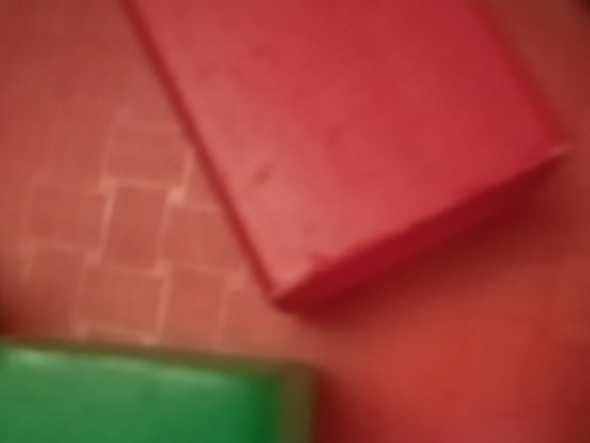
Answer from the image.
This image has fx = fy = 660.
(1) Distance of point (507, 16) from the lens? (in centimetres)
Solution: approx. 7.3 cm
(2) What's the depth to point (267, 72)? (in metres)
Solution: approx. 0.060 m
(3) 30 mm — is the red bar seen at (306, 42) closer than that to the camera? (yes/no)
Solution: no
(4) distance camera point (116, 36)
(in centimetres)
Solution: approx. 7.9 cm
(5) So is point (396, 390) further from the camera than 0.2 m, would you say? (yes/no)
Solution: no
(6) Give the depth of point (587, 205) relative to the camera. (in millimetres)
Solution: approx. 67 mm
